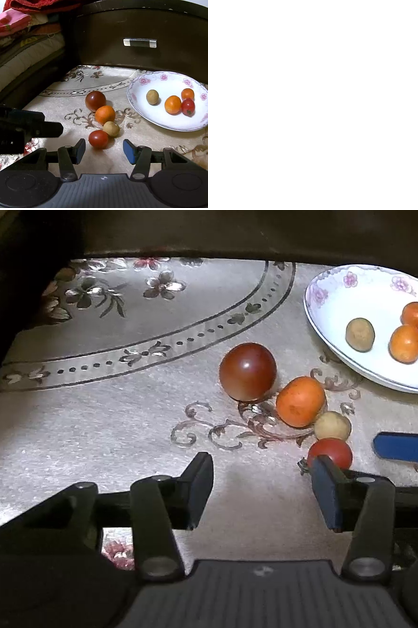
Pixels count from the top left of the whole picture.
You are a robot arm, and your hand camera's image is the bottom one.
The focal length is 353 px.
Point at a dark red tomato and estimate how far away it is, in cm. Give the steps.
Position in the image: (248, 372)
Endpoints: (248, 343), (248, 403)
Size in the image = 403 − 343 = 60 px
True size ≈ 4.2 cm
Distance from the camera = focal length × true size / size in the image = 353 × 4.2 / 60 = 24.7 cm
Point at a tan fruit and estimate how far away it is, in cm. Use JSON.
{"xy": [333, 426], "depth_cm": 22.9}
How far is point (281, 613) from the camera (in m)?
0.047
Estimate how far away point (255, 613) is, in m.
0.047
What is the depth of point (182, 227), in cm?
34.6
